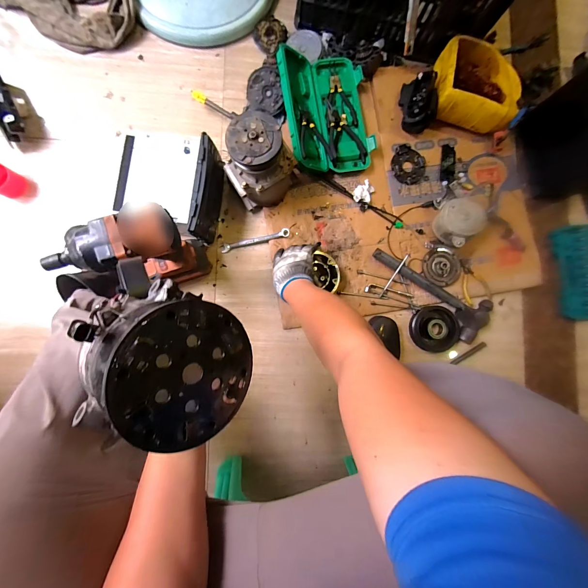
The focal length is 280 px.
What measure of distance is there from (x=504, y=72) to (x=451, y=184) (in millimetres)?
281

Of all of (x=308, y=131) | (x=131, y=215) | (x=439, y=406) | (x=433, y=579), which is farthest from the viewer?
(x=308, y=131)

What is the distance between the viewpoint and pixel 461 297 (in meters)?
0.735

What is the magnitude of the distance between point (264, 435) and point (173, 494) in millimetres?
393

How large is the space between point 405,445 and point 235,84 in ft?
2.838

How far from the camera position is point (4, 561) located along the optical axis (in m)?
0.241

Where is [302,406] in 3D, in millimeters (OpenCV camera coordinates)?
(22, 275, 693)

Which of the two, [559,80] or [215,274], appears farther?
[559,80]

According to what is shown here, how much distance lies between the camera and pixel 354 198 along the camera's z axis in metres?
0.705

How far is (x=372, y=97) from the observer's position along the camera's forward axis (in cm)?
73.1

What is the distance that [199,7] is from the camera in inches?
27.53

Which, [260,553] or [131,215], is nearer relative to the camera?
[260,553]

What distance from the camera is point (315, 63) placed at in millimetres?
706

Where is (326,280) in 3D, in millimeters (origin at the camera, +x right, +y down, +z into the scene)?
(78, -33, 672)

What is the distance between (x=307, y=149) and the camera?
67.3 centimetres

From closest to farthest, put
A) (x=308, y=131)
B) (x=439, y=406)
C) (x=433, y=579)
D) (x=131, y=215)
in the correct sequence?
(x=433, y=579) → (x=439, y=406) → (x=131, y=215) → (x=308, y=131)

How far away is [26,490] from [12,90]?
0.913 metres

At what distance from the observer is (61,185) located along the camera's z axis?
69.8cm

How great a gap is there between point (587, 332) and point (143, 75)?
1.616 meters

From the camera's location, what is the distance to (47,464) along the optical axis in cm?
28.1

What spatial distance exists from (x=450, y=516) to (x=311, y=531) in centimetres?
18.2

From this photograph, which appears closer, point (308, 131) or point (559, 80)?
point (308, 131)

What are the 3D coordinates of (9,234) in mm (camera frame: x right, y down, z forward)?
(-662, -138, 659)
